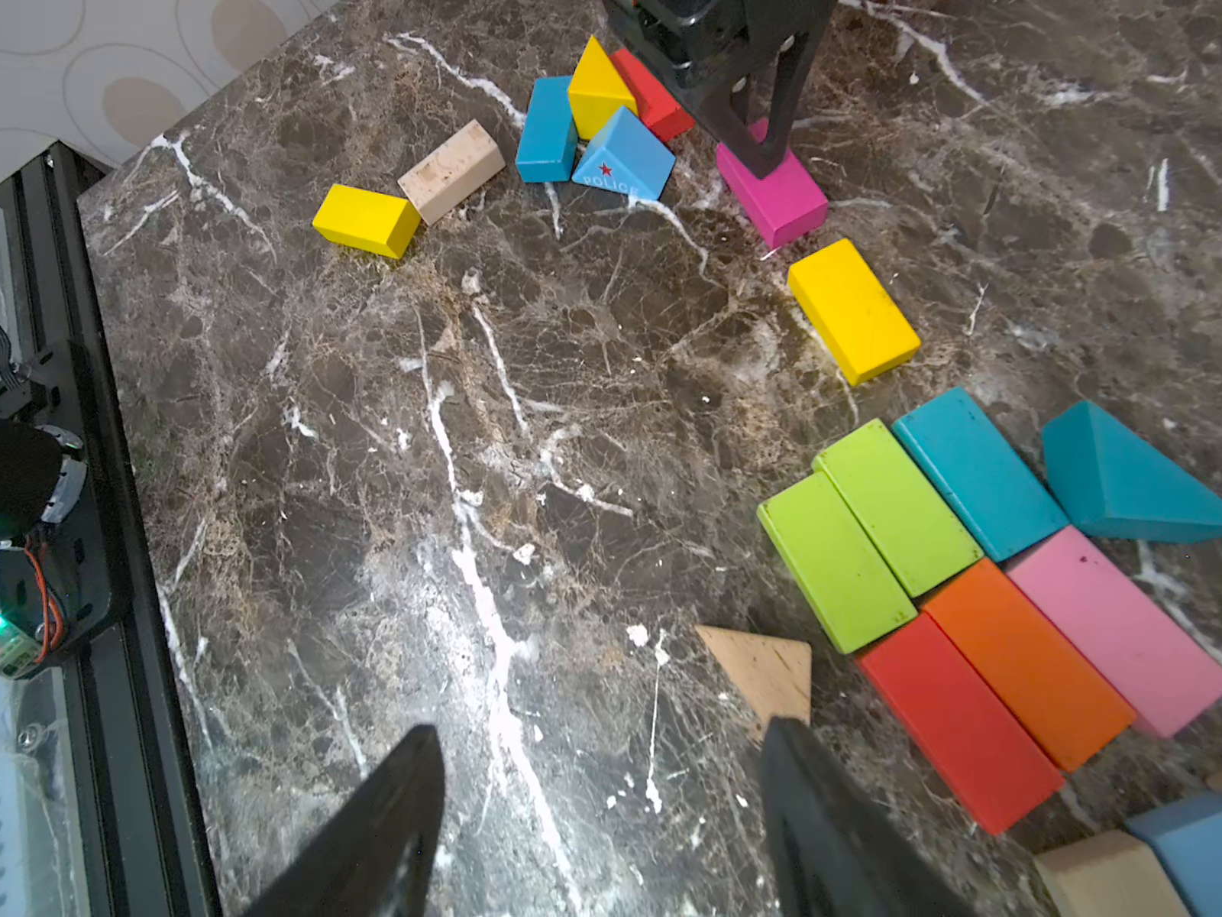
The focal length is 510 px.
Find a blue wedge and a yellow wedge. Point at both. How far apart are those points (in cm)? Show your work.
Blue wedge: at (622, 157), depth ≈ 27.0 cm
Yellow wedge: at (594, 86), depth ≈ 27.7 cm
Offset across the image ≈ 4.2 cm
Depth offset = 27.7 − 27.0 = 0.7 cm
Straight-line distance = √(offset across the image² + depth offset²) = √(4.2² + 0.7²) = 4.3 cm
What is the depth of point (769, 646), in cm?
18.2
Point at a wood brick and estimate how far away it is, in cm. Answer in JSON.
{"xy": [453, 171], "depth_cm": 30.3}
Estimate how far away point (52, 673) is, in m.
0.28
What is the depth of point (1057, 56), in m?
0.26
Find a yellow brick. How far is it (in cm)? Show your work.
Location: (367, 221)
Edge pixels: (359, 249), (374, 192)
Size in the image = √((374 − 359)² + (249 − 192)²) = 59 px
Actual size ≈ 3.4 cm
Depth = focal length × actual size / size in the image = 510 × 3.4 / 59 = 29.4 cm
